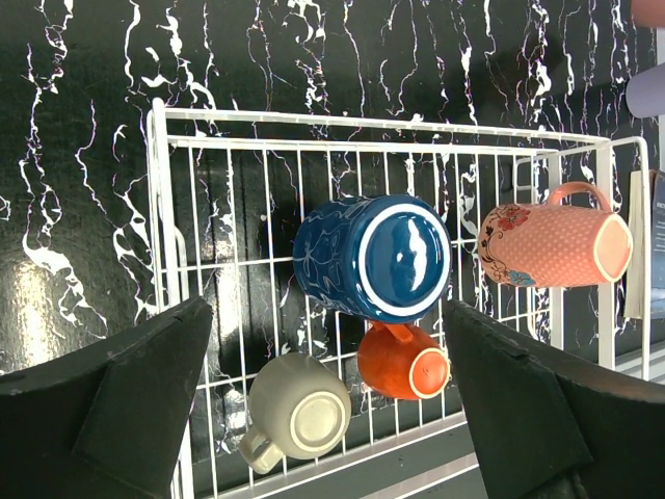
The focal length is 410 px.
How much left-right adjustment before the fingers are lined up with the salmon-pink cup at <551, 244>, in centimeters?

17.9 to the right

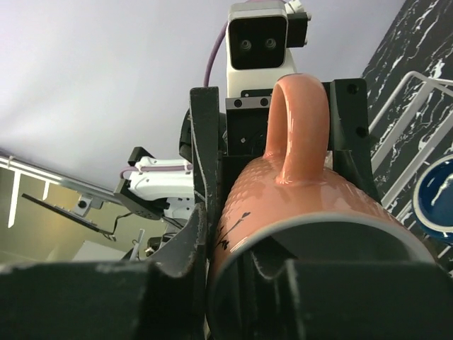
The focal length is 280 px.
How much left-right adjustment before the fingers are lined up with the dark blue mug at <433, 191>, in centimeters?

18.5 to the right

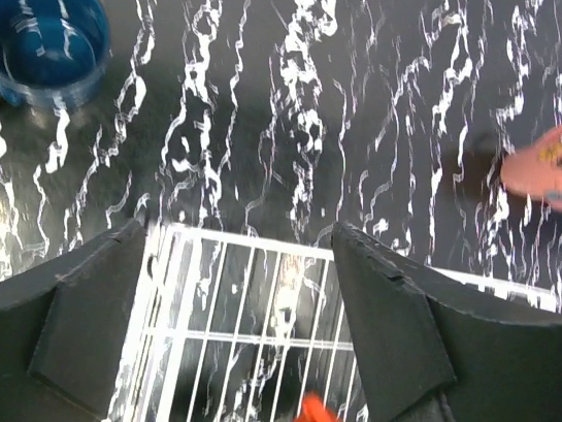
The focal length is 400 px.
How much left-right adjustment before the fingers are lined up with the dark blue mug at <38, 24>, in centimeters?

16.9 to the left

